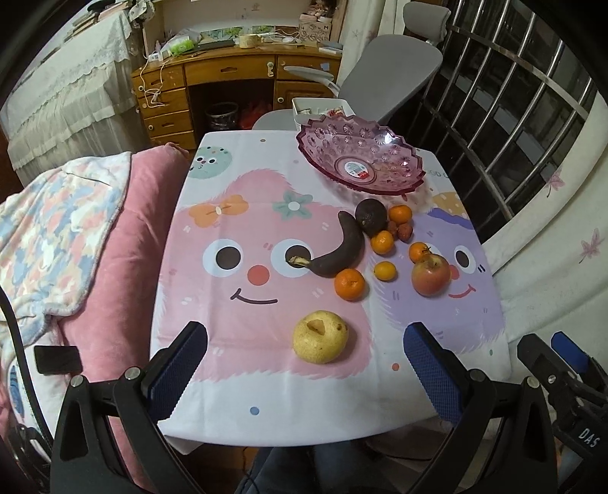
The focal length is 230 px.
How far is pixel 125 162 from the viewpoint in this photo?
0.601 metres

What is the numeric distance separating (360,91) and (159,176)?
786 mm

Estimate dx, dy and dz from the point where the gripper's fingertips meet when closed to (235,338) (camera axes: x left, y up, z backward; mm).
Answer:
(94, -77, -174)

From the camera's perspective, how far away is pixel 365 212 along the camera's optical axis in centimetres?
36.3

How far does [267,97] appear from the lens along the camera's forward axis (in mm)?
1300

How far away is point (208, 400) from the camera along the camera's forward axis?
25.8 centimetres

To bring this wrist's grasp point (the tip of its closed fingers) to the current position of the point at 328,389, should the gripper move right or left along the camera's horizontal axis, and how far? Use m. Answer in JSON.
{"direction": "right", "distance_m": 0.036}

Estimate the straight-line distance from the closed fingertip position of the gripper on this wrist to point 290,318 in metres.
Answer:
0.203

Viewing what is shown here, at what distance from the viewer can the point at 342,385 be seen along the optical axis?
28.8cm

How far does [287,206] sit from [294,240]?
75 millimetres

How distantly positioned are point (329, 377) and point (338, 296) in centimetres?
12.1

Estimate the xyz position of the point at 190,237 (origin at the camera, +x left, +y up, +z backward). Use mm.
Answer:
(194, 36, -370)

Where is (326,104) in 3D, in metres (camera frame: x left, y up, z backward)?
(-0.107, 0.685, -0.882)

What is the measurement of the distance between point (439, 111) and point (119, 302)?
1.185 m

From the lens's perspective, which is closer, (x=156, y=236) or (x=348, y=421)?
(x=348, y=421)

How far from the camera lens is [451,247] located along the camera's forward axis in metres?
0.423

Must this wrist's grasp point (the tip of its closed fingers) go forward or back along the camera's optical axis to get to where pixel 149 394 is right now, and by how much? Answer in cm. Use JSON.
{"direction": "back", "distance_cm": 7.3}

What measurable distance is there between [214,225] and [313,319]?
0.771 ft

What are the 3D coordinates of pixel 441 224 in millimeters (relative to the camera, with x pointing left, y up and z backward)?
(-307, 75, -449)

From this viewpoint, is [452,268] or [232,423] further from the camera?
[452,268]

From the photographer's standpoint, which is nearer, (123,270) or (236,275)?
(236,275)

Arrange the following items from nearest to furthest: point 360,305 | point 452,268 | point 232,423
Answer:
point 232,423, point 360,305, point 452,268

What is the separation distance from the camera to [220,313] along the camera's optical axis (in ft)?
1.044

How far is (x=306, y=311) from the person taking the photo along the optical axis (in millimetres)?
334

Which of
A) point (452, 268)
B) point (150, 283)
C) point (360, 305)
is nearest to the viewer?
point (360, 305)

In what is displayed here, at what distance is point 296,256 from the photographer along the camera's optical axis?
14.60 inches

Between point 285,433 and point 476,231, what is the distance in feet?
2.353
